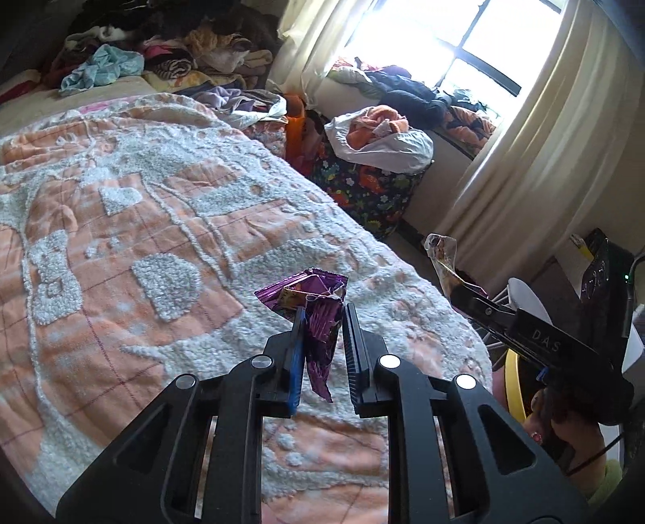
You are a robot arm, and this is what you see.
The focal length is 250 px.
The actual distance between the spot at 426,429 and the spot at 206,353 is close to 134mm.
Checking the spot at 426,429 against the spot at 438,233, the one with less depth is the spot at 426,429.
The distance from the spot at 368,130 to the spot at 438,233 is 622mm.
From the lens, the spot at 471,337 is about 274mm away.
